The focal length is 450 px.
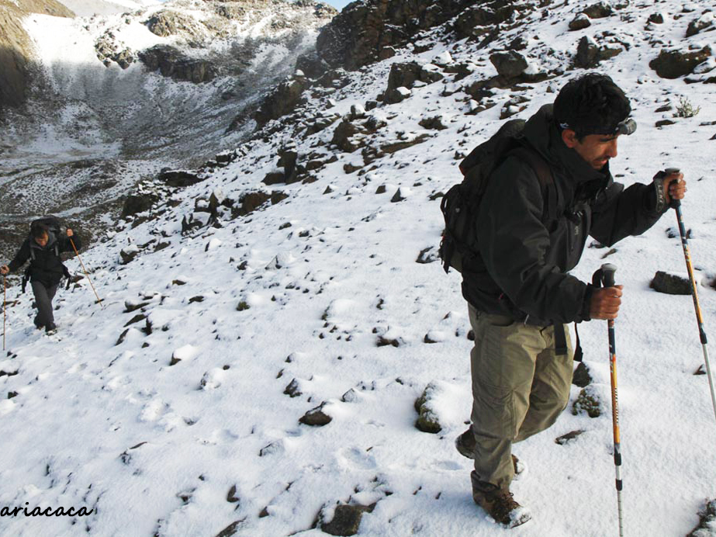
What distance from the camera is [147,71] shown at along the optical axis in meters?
73.3

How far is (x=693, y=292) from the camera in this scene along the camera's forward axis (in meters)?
2.75

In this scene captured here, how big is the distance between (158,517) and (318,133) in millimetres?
17649

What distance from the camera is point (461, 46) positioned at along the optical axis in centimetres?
2585

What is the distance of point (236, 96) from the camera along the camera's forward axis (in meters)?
64.3

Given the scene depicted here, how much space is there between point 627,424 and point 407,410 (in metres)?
1.57

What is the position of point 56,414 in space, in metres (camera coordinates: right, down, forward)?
(-3.41, 1.65, 5.12)

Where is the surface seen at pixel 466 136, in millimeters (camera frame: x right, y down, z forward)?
(2998, -3625, 12533)

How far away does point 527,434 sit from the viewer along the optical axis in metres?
2.65

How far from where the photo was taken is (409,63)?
2070 centimetres

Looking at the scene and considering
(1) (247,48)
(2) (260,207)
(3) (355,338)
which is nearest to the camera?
(3) (355,338)

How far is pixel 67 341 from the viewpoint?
7.49 meters

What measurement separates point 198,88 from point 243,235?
67755 millimetres

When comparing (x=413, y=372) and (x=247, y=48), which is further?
(x=247, y=48)

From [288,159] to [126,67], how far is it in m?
72.2

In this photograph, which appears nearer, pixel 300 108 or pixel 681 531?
pixel 681 531

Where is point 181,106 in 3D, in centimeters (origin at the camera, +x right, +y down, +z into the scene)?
(-2555, -2339, 6561)

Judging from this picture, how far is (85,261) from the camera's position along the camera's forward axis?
51.9ft

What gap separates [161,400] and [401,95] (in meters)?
16.8

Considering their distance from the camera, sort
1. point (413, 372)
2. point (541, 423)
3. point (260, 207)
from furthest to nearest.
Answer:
point (260, 207) > point (413, 372) > point (541, 423)

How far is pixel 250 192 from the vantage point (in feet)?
49.1

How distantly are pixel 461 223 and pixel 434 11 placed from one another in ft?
120

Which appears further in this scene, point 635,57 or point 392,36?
point 392,36
